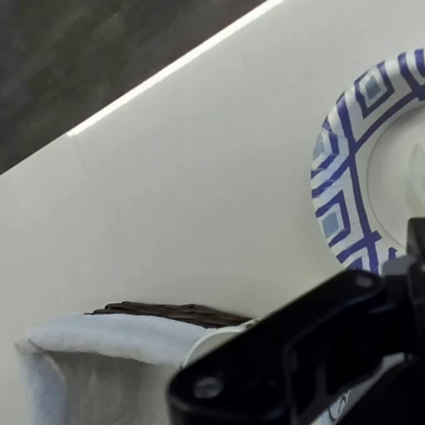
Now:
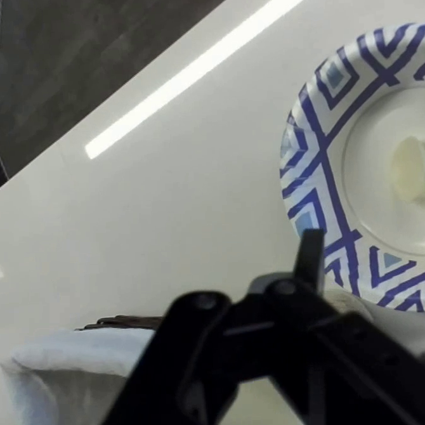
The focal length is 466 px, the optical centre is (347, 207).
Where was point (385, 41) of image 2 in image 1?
out of view
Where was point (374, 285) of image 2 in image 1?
hidden
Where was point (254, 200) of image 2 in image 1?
[275, 197]
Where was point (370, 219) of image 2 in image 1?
[391, 222]
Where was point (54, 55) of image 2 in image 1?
[44, 29]
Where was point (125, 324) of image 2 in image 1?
[134, 310]
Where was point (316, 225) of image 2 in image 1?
[342, 226]
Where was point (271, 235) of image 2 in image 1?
[291, 232]
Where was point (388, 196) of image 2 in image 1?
[409, 203]
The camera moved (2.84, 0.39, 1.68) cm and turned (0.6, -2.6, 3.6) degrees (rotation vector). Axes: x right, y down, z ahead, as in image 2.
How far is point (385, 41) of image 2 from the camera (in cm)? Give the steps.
In image 1: out of view, so can't triangulate
Estimated depth ≈ 23.3 cm
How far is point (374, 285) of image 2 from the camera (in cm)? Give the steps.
In image 1: hidden, so can't triangulate
Estimated depth ≈ 25.6 cm
